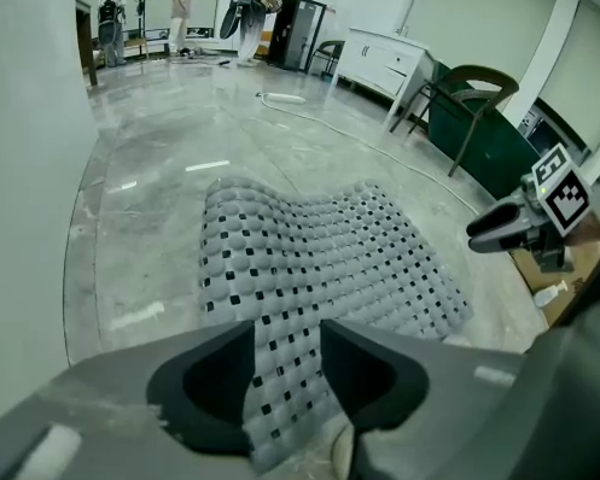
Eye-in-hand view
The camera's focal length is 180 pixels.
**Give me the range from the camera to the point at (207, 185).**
Approx. 0.324 meters.

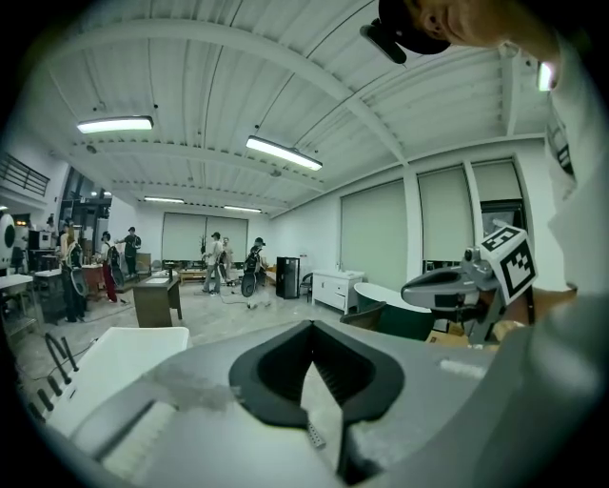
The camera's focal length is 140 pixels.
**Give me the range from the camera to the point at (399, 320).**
Approx. 1.459 meters.

